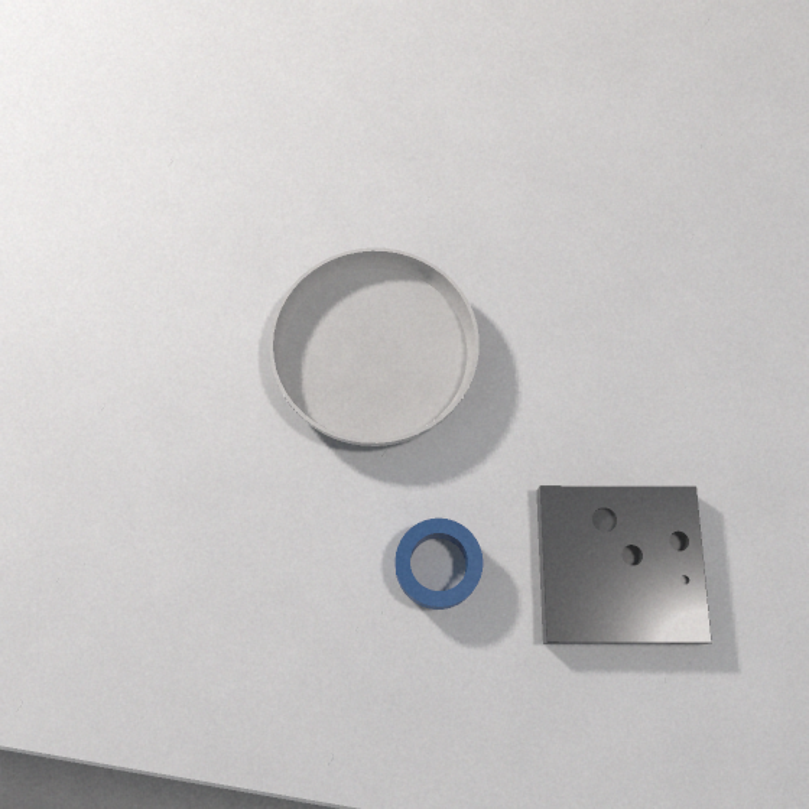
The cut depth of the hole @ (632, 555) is 9 mm.
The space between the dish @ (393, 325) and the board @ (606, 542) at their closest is 66 mm.
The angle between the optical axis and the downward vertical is 18 degrees.
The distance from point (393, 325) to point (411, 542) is 137 mm.
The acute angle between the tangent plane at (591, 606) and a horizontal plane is 0 degrees.
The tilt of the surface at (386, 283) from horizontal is 0 degrees.
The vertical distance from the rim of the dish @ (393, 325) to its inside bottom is 16 mm.
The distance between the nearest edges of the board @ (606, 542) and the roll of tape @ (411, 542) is 34 mm.
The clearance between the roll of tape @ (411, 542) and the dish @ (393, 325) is 48 mm.
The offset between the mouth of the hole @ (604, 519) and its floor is 4 mm.
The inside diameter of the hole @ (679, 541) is 11 mm.
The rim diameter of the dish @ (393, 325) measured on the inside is 120 mm.
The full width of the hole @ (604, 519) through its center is 14 mm.
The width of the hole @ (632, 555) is 12 mm.
